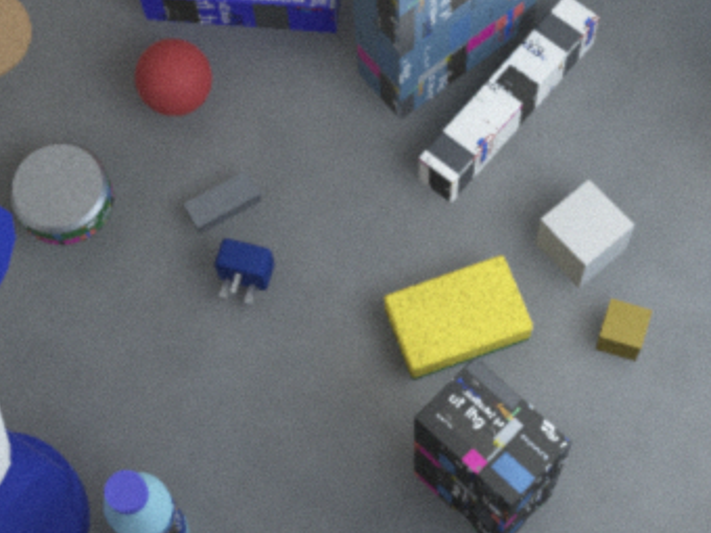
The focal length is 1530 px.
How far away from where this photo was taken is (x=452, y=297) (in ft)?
4.111

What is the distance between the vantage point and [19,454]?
1.081 m

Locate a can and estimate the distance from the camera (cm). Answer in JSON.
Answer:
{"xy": [61, 193], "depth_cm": 129.6}

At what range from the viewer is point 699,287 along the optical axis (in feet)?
4.208

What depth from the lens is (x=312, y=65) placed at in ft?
4.499

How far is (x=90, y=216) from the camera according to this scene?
4.233 ft

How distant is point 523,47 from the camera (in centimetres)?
131.9

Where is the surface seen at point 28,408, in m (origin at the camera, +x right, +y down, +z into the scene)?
(-0.273, 0.118, 1.264)

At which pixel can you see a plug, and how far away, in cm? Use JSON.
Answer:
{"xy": [243, 268], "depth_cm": 126.2}

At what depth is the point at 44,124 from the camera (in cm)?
136.0

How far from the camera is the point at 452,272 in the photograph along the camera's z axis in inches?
49.69
